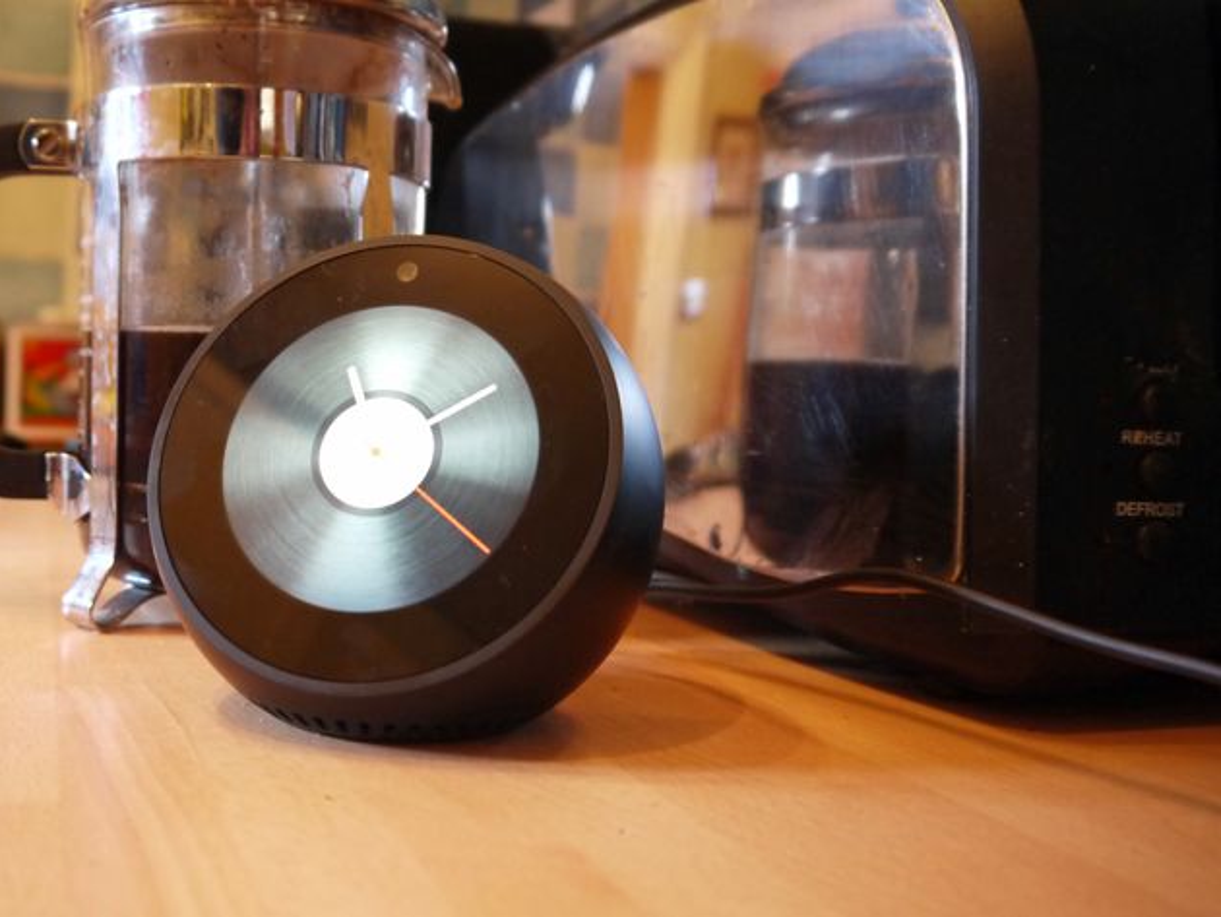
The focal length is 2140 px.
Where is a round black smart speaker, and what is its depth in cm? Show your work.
Position in the image: (407, 493)
Edges: (175, 594), (640, 392)
Size in the image = √((640 - 175)² + (594 - 392)²) = 507 px
Actual size ≈ 10.5 cm
Distance from the camera = focal length · actual size / size in the image = 2140 · 10.5 / 507 = 44.3 cm
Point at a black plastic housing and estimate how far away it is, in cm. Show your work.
Position in the image: (537, 629)
Edges: (204, 652), (654, 442)
Size in the image = √((654 - 204)² + (652 - 442)²) = 497 px
Actual size ≈ 10.0 cm
Distance from the camera = focal length · actual size / size in the image = 2140 · 10.0 / 497 = 43.1 cm
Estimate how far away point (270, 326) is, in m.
0.48
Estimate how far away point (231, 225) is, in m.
0.55
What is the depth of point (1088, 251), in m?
0.46
